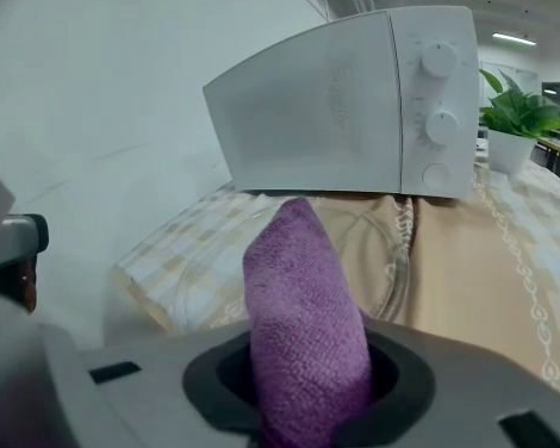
Q1. Give an estimate of the distance between pixel (368, 329) and pixel (417, 219). Answer in centimetres.
A1. Approx. 16.7 centimetres.

Q2. Give the range difference of pixel (435, 129) relative to pixel (188, 340). Answer in centimetres.
A2. Approx. 7.8 centimetres.

Q3. how far the purple cloth at (305, 308) from pixel (318, 88)
Answer in centimetres. (Use 'NOT_FOUND' if it's out of view.)
A3. Approx. 26.4 centimetres.

